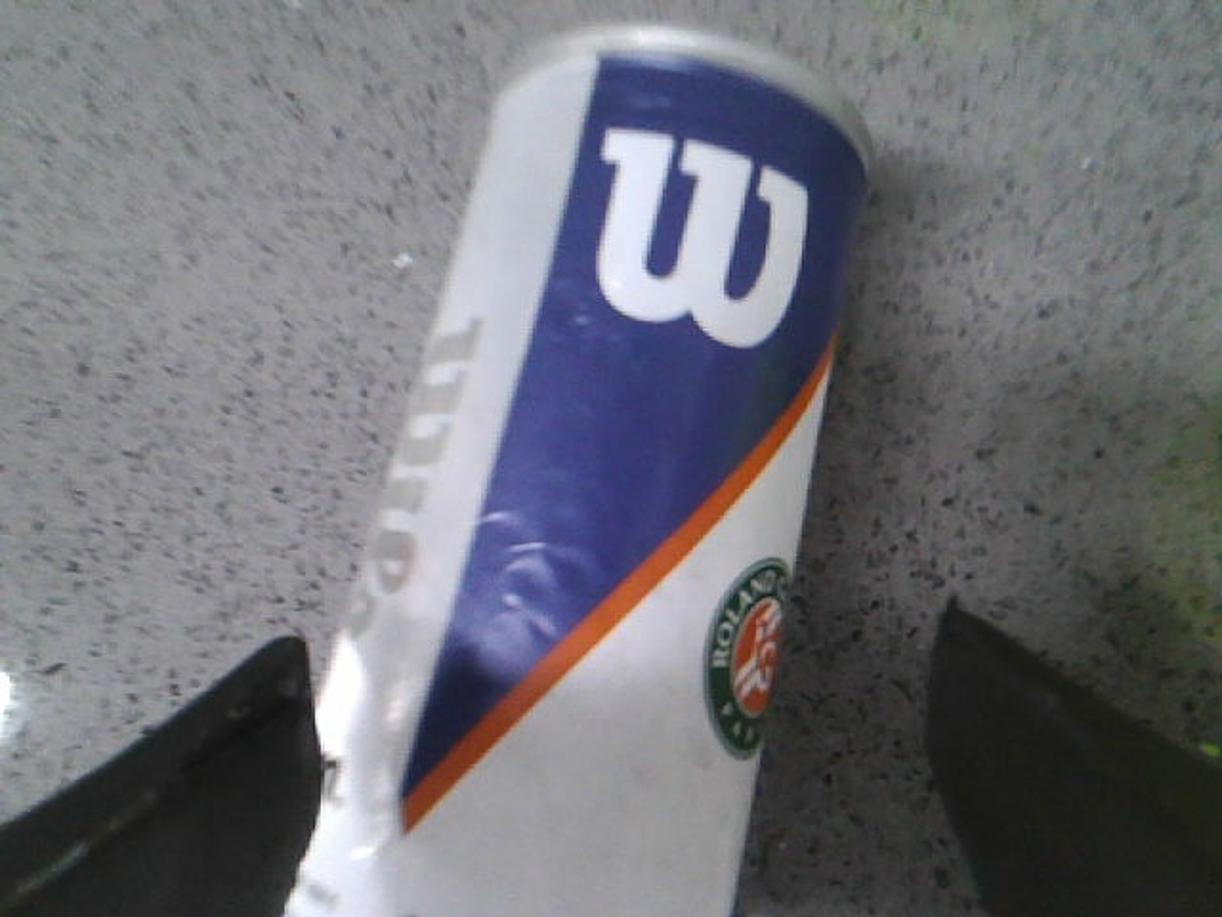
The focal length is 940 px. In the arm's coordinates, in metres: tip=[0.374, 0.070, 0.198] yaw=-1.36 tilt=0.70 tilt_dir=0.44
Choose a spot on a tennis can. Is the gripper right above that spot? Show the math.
Tennis can: at (611, 497)
Where the gripper would land: (649, 700)
Gap right in the image ≈ -0.004 m
Gap up in the image ≈ 0.028 m
Image right, in the arm's axes = (cos(yaw), sin(yaw)) = (cos(-1.36), sin(-1.36)) = (0.209, -0.978)
Image up, in the arm's axes = (-sin(yaw), cos(yaw)) = (0.978, 0.209)
Move = gap right * image right + gap up * image up = -0.004 * (0.209, -0.978) + 0.028 * (0.978, 0.209) = (0.027, 0.010) m
Target = tip + move = (0.374, 0.070) + (0.027, 0.010) = (0.401, 0.080) m
Distance to move = sqrt(0.027^2 + 0.010^2) = 0.029 m
Lined up (within 0.02 m)? 0.029 >= 0.02, so no
